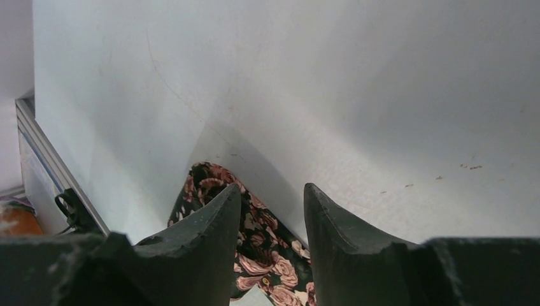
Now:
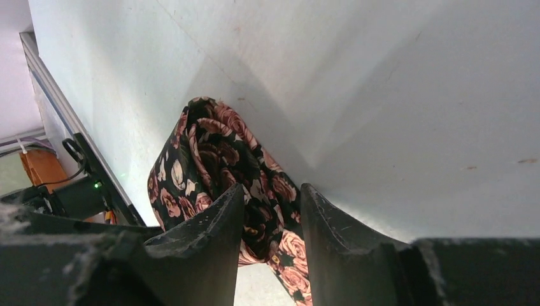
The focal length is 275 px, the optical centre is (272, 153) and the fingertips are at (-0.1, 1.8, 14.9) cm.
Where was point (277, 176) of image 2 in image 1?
[263, 212]
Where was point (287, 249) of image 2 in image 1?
[275, 269]
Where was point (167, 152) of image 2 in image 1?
[183, 206]
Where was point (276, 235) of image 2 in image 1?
[265, 254]
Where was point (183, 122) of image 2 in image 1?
[191, 182]
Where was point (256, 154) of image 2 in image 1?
[246, 197]
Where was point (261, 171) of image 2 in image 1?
[250, 206]
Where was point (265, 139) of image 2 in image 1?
[252, 184]
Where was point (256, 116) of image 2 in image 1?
[245, 166]
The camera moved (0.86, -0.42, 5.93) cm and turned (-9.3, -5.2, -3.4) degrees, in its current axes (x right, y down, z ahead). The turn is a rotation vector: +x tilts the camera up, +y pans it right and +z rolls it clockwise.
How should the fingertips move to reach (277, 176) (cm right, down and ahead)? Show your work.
In image 1: (263, 212)
Lens distortion: small
With the camera's turn undone = (263, 212) rotated by (9.3, 5.2, 3.4) degrees = (286, 167)
Parallax in x = 286 - 277 = 9 px, too small to triangulate
Depth by eye ≈ 15.5 cm
Right of the camera = (x - centre x) · depth / focal length = (277 - 272) · 15.5 / 275 = 0.3 cm
Down from the camera = (y - centre y) · depth / focal length = (176 - 153) · 15.5 / 275 = 1.3 cm
Offset = (right, down, depth) - fingertips = (0.3, 1.3, 15.5) - (-0.1, 1.8, 14.9) = (0.4, -0.5, 0.6) cm
Would closing now pinch that exact spot? maybe
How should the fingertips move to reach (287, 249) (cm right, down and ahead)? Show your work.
In image 1: (275, 269)
Lens distortion: small
With the camera's turn undone = (275, 269) rotated by (9.3, 5.2, 3.4) degrees = (294, 220)
Parallax in y = 220 - 249 = -29 px
Pixels from centre = 220 - 153 = 67 px
Depth = (focal length · move down - pixels from centre · move ahead) / parallax = (275 · (-0.42) - 67 · 5.93) / (-29) = (-115.5 - 397.31) / (-29) = -512.81 / (-29) = 17.7 cm
Right of the camera = (x - centre x) · depth / focal length = (287 - 272) · 17.7 / 275 = 1.0 cm
Down from the camera = (y - centre y) · depth / focal length = (249 - 153) · 17.7 / 275 = 6.2 cm
Offset = (right, down, depth) - fingertips = (1.0, 6.2, 17.7) - (-0.1, 1.8, 14.9) = (1.1, 4.4, 2.8) cm
Would closing now pinch that exact spot? no
